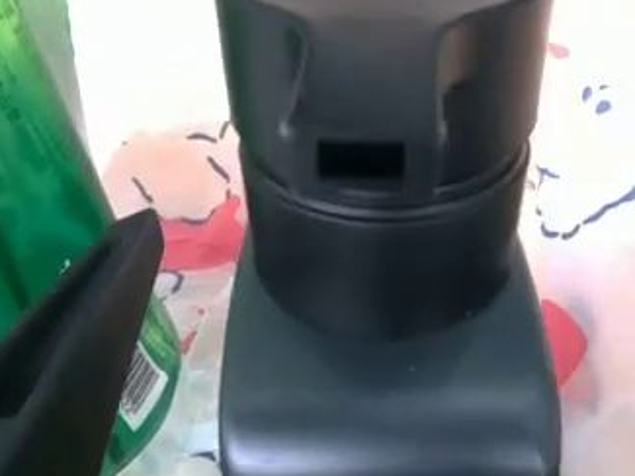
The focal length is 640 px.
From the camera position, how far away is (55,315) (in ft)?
0.30

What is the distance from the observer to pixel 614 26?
35.9cm

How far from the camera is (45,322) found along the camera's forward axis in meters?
0.09

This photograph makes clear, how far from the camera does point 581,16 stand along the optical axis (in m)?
0.36

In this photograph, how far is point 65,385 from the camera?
0.08 m

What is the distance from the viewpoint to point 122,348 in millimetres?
104

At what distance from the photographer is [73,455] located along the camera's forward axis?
0.279 feet

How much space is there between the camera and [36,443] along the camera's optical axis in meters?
0.07

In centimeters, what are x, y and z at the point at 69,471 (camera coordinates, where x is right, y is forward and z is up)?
(-3.2, 8.4, -3.0)

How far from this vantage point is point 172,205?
0.840 feet

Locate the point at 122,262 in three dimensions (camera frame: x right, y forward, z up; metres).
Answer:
(-0.031, 0.105, -0.004)

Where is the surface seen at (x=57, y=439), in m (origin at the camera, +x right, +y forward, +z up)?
(-0.032, 0.081, -0.025)
